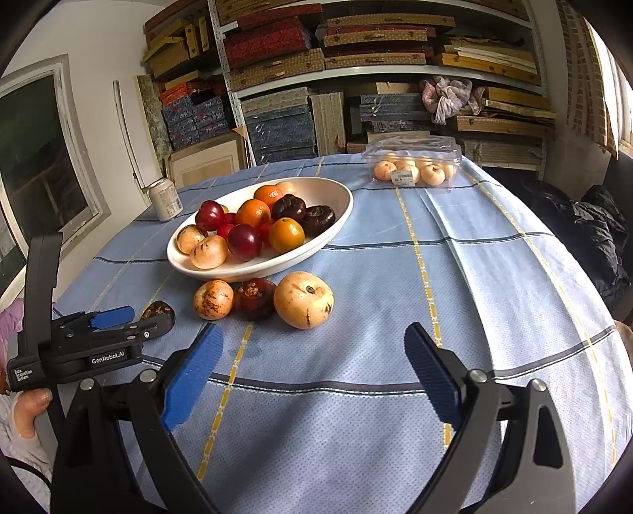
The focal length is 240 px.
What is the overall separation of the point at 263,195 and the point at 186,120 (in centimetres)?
151.5

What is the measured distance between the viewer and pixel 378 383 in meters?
0.146

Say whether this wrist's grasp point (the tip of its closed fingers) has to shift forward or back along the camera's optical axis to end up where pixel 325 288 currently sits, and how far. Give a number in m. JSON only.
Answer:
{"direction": "forward", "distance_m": 0.061}

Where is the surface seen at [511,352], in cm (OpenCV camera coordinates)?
(15.2, 7.1, 12.9)

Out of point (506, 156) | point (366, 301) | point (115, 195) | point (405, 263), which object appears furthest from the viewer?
point (115, 195)

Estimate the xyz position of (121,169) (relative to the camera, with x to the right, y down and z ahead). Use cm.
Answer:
(-118.9, -56.6, 107.9)

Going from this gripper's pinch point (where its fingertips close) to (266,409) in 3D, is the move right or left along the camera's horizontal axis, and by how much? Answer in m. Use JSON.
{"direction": "left", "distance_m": 0.033}

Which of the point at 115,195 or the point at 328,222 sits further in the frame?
the point at 115,195

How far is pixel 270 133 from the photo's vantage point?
1.262 m

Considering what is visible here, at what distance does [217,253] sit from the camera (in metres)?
0.255

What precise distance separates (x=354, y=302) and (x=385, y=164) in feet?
1.008

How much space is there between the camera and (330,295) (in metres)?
0.188

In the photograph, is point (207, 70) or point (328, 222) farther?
point (207, 70)

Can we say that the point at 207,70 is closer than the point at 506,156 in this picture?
No

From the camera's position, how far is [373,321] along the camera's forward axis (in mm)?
189

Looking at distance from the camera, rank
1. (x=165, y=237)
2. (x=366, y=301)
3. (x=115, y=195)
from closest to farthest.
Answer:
1. (x=366, y=301)
2. (x=165, y=237)
3. (x=115, y=195)

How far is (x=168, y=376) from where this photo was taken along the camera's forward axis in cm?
6.9

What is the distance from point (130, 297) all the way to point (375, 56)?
1.360 meters

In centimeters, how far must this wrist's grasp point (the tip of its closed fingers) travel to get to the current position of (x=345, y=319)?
7.4

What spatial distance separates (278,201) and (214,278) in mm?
121

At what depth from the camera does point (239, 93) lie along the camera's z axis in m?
1.112

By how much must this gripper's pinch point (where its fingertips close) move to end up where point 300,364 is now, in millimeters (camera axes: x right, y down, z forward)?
(-10, 42, 42)

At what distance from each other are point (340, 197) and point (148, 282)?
0.984 feet

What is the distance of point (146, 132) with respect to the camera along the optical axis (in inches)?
46.72

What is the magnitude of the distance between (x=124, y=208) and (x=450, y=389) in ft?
5.482

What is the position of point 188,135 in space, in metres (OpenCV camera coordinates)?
(-0.864, -0.867, 1.361)

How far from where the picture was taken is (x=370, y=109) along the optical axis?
107.6 cm
